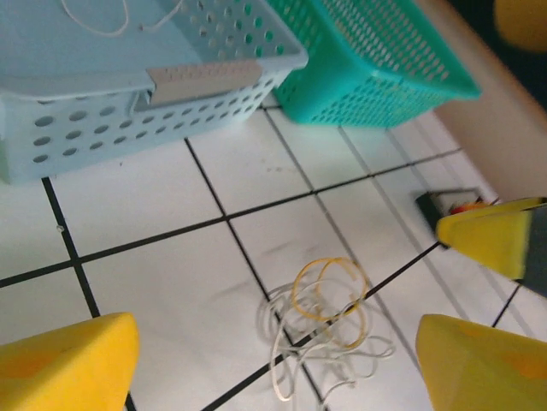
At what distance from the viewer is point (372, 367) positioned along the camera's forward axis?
0.245m

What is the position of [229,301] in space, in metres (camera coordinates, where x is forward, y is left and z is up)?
(0.214, 0.027, -0.060)

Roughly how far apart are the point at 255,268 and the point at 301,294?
0.040 metres

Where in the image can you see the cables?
(325, 329)

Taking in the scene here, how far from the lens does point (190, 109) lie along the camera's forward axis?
220 millimetres

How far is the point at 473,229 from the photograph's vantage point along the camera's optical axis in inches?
6.91

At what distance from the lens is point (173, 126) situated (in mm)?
230

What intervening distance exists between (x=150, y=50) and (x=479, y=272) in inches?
16.56

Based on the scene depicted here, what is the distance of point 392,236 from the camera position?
0.341 metres

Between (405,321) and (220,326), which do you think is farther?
(405,321)

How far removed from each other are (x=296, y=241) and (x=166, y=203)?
0.342 feet

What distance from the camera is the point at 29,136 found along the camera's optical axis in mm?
152

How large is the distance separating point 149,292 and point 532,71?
65.5 cm

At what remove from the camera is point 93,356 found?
7.2 cm

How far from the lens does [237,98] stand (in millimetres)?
251

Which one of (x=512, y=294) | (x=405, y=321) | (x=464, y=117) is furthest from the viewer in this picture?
(x=464, y=117)

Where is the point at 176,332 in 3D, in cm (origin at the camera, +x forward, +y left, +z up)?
(18.8, 5.3, -7.0)

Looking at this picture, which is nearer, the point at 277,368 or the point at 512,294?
the point at 277,368
